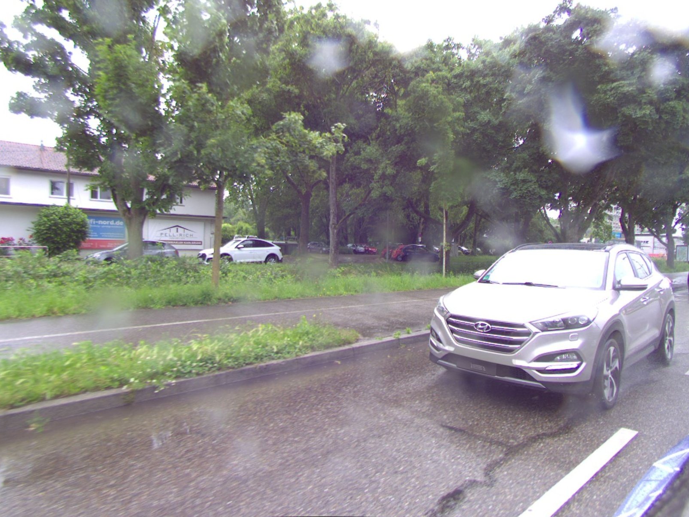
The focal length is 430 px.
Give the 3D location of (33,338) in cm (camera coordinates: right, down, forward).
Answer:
(-437, 108, 582)

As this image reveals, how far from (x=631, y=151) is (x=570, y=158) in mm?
3499

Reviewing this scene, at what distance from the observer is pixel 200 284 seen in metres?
9.39

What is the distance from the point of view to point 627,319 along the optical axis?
4.57 metres

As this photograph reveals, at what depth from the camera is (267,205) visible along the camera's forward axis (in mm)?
57508

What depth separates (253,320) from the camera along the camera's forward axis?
25.1 ft

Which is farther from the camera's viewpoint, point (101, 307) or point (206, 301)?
point (206, 301)

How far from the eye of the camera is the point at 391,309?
365 inches

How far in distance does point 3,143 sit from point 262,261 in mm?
29702

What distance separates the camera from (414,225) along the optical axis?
245 ft

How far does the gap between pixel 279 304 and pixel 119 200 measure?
1027cm

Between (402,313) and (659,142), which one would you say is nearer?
(402,313)

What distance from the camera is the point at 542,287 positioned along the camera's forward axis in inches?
190

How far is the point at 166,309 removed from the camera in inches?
330

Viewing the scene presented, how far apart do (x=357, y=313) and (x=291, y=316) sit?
1.38 m

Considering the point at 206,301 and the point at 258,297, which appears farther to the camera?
the point at 258,297

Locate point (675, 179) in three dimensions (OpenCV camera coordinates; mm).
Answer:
(19349, -4477, 25955)

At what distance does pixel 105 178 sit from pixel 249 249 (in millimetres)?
7731

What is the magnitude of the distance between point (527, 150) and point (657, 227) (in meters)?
19.1

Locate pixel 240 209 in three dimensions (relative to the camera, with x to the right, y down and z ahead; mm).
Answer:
(-12870, -5898, 52374)

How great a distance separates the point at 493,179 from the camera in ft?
67.3

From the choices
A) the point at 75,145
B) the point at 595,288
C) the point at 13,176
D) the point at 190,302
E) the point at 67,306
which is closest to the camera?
the point at 595,288

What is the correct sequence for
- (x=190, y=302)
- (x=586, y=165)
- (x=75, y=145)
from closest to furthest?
(x=190, y=302) → (x=75, y=145) → (x=586, y=165)
